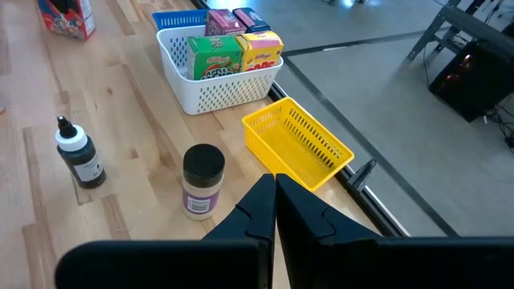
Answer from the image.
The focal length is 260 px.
Before the grasp: does the green box at pixel (214,51) fit within a 20 centimeters grip aperture? Answer yes or no.
Answer:
Yes.
Let me know the depth of the green box at pixel (214,51). In centimeters, please.
Answer:
37.8
how far away is the yellow bin at pixel (300,152) from the yellow box at pixel (261,44)
In centimeters, please.
Answer:
18.8
